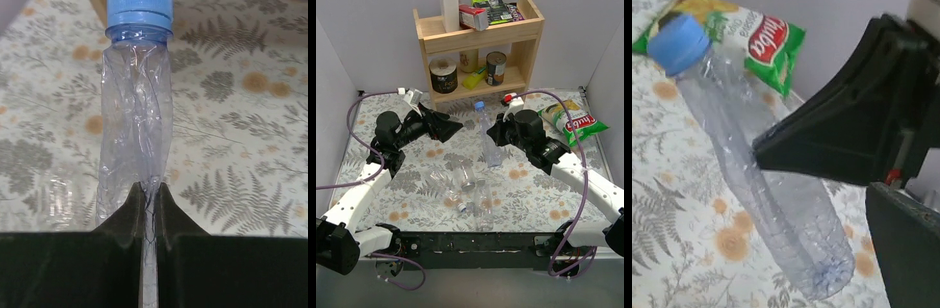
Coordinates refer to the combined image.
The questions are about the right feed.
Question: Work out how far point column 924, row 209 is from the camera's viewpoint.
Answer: It's roughly 11.6 centimeters from the lens.

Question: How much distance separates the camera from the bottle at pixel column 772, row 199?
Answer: Depth: 27.4 centimeters.

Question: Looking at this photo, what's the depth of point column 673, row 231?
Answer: It's about 48.7 centimeters away.

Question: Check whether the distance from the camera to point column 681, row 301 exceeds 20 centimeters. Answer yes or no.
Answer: Yes.

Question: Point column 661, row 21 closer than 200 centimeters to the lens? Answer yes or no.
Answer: Yes.

